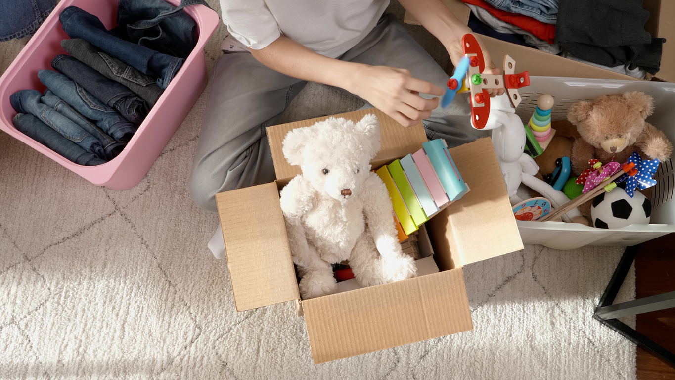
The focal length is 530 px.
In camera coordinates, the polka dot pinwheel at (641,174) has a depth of 1142 mm.
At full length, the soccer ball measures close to 132 mm.
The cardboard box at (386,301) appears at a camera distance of 905 mm.
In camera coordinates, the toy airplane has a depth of 866 mm.
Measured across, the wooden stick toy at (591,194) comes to 17 mm.
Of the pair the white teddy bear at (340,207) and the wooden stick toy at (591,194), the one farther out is the wooden stick toy.
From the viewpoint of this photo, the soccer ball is 1159 mm away.
